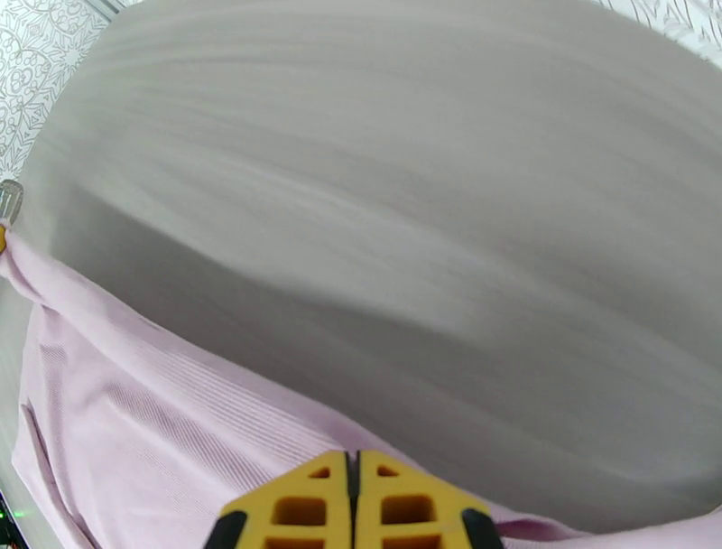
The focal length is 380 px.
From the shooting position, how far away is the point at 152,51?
0.879 feet

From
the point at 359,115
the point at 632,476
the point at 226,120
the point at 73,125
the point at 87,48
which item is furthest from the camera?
the point at 87,48

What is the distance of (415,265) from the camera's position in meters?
0.148

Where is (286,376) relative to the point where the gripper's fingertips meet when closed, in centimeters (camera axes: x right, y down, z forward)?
(-3.2, -0.8, 6.5)

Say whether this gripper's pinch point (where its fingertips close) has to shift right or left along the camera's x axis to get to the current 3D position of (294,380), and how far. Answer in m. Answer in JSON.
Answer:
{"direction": "left", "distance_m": 0.029}

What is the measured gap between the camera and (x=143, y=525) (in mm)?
162

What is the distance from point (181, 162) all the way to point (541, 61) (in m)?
0.211

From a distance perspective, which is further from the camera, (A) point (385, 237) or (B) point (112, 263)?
(B) point (112, 263)

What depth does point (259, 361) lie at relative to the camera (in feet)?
0.526

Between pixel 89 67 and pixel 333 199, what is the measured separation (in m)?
0.459

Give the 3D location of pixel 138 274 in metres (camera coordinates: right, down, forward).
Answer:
(-0.130, -0.003, 0.198)

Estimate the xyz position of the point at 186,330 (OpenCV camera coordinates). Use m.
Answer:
(-0.087, 0.025, 0.177)

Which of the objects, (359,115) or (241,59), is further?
(241,59)

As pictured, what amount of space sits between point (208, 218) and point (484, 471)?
0.575 ft

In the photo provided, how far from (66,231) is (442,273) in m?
0.302

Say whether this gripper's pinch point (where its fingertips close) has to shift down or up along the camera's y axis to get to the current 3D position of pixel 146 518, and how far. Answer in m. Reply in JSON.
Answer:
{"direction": "down", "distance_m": 0.094}

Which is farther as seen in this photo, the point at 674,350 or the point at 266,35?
the point at 266,35

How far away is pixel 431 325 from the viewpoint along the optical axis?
14.1 centimetres

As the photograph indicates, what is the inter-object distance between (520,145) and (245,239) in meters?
0.133

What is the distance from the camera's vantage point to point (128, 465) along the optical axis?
173mm

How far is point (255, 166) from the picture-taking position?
0.605 feet

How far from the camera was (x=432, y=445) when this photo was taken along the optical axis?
0.131m

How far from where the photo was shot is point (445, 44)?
16.7 centimetres

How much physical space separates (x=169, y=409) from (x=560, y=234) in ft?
0.653

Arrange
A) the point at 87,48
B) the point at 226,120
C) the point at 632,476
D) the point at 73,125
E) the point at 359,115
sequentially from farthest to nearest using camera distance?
the point at 87,48
the point at 73,125
the point at 226,120
the point at 359,115
the point at 632,476

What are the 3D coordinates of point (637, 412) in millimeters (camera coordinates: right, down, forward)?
(108, 51, 107)

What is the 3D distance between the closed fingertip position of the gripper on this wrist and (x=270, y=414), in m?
0.036
